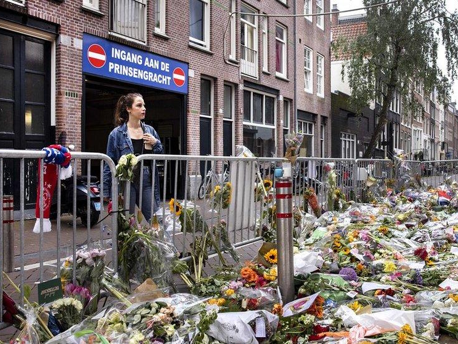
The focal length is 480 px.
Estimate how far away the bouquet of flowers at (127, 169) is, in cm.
394.7
